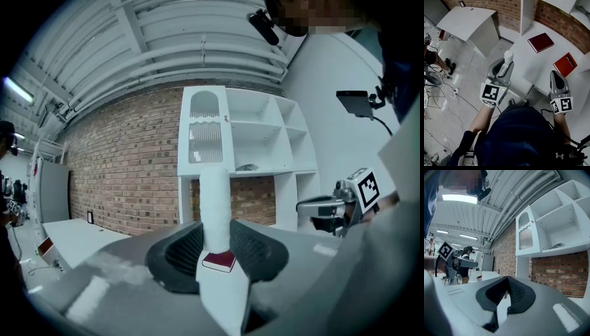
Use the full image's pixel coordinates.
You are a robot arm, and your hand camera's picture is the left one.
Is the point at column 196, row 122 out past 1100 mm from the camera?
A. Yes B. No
B.
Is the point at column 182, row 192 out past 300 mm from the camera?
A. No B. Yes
B.
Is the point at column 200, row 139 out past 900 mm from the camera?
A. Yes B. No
B.
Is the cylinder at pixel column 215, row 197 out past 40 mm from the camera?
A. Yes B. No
A.
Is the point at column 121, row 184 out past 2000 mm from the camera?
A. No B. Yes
A.
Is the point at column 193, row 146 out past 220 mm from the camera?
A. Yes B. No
A.
